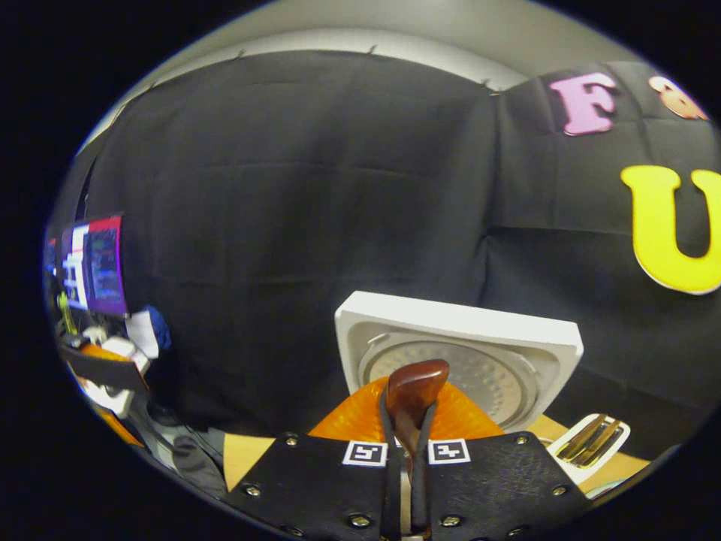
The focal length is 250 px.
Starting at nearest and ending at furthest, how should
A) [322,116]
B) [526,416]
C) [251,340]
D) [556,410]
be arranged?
[526,416]
[556,410]
[322,116]
[251,340]

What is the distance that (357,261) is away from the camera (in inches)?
35.07

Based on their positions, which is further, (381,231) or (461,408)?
(381,231)

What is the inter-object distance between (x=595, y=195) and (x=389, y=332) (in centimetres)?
59.5

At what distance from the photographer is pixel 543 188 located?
0.50m

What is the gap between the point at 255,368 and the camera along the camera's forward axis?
0.86m

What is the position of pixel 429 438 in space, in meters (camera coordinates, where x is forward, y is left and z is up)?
(0.073, -0.024, -0.077)

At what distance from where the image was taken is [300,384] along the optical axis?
93.3 centimetres

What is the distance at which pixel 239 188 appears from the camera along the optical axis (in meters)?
0.71

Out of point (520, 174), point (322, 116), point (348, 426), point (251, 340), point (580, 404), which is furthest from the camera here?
point (251, 340)

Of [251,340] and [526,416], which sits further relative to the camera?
[251,340]

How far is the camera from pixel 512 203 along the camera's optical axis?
2.054 feet

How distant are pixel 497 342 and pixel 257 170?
0.86 m

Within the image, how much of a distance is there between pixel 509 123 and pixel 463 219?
1.513 feet

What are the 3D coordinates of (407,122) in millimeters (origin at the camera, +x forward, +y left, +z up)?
(749, -147, 640)

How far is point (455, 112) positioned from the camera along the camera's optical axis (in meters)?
0.67

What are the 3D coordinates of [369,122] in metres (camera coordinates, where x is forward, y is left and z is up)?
(0.743, -0.006, 0.619)

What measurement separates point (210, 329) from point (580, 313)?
1171 mm

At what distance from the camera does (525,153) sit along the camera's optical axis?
54.9 cm

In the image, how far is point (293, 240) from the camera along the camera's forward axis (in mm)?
820

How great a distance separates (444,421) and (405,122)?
98.0cm

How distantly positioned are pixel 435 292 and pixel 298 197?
596 mm

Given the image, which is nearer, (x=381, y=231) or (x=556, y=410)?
(x=556, y=410)
